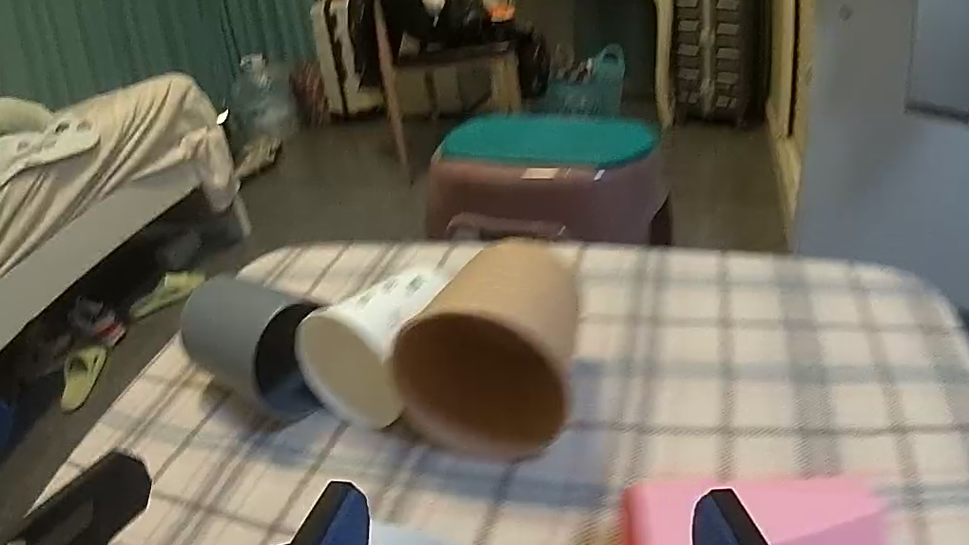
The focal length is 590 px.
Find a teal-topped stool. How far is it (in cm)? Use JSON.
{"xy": [545, 176], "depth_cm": 72.5}
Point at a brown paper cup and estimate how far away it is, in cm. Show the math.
Pixel: (482, 360)
Edge pixels: (473, 455), (494, 245)
Size in pixels = √((494 - 473)² + (455 - 245)²) = 211 px
True size ≈ 11.0 cm
Distance = focal length · true size / size in pixels = 590 · 11.0 / 211 = 30.8 cm
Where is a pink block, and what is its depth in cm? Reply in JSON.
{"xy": [830, 524], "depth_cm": 17.8}
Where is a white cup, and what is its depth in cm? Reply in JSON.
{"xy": [344, 343], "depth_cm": 29.3}
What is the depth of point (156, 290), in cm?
147.8
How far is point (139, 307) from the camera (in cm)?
144.2
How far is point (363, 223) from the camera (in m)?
1.739
